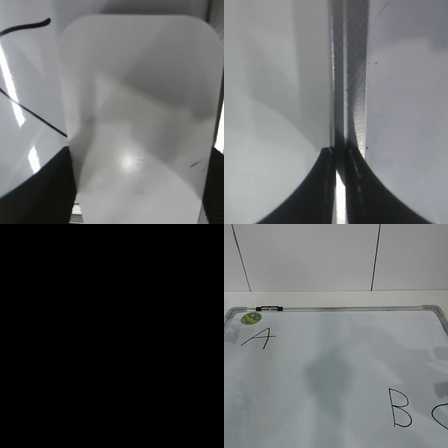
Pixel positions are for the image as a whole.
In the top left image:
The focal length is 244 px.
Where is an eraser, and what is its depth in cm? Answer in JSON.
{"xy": [138, 125], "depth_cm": 9.5}
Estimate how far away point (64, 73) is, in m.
0.091
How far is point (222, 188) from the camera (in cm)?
9.0
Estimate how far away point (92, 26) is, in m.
0.085
